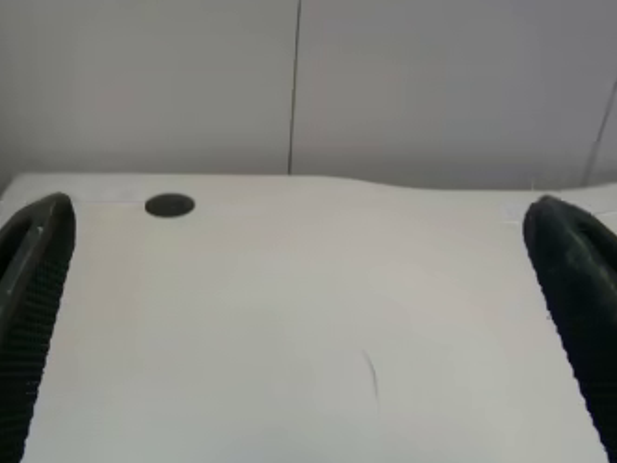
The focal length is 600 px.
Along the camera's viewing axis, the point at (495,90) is 0.78 meters out.
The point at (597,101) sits 0.79 meters from the camera.
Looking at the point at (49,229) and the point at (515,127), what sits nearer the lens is the point at (49,229).
